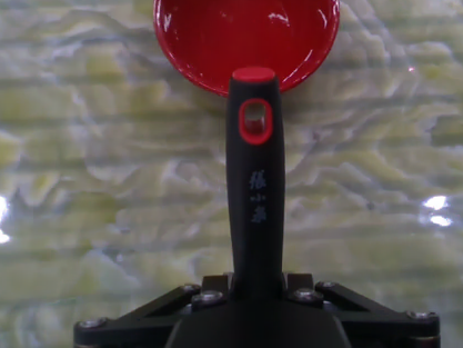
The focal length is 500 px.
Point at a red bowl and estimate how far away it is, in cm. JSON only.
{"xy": [245, 8], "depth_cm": 48.5}
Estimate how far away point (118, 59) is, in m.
0.48
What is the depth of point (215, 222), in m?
0.46
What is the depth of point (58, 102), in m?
0.47
